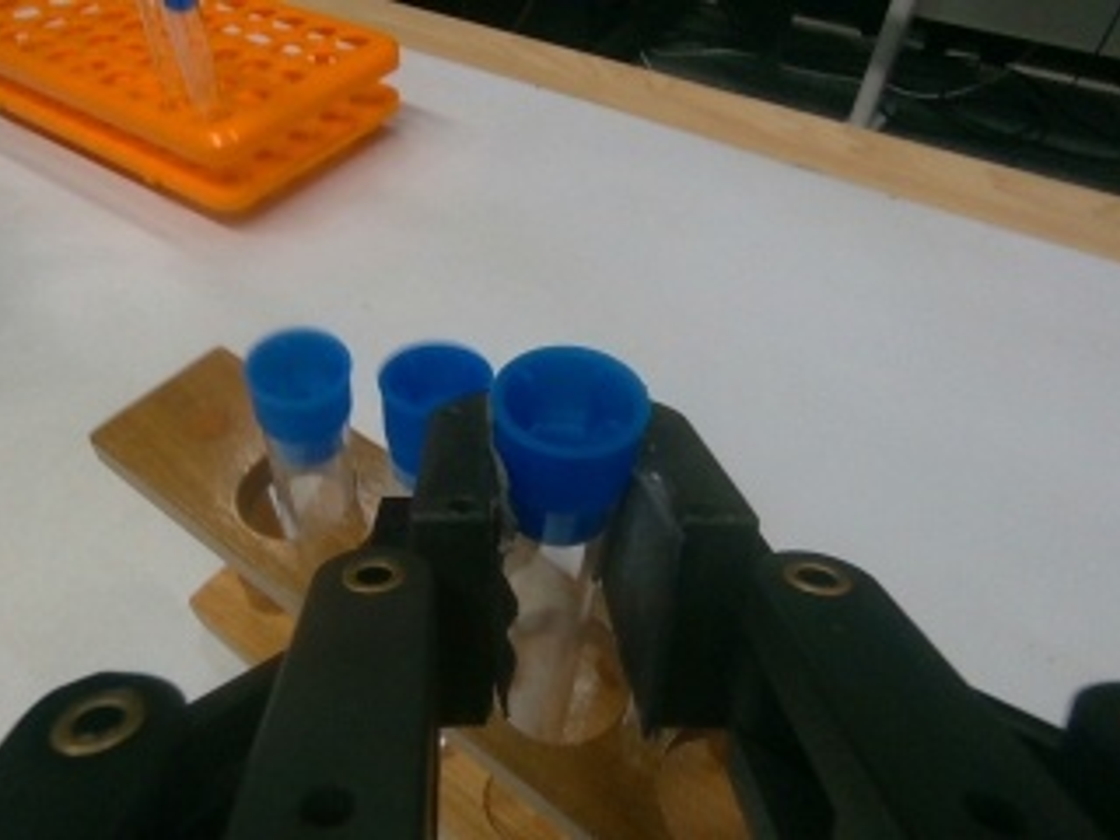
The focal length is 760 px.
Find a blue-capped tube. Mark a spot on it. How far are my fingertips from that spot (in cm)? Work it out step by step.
Where the fingertips would meet: at (534, 463), depth ~ 11.2 cm
Blue-capped tube: at (572, 404), depth ~ 9.0 cm
Ahead = object depth - fingertip depth = 9.0 - 11.2 = -2.2 cm
Right of the fingertips ~ 0.3 cm
Down from the fingertips ~ -0.8 cm
Distance = sqrt(ahead**2 + right**2 + down**2) = sqrt((-2.2)**2 + 0.3**2 + (-0.8)**2) = 2.4 cm
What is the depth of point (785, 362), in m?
0.28
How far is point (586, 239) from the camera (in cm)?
34.0
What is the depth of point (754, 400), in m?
0.27
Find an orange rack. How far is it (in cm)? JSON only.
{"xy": [61, 68], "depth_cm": 36.4}
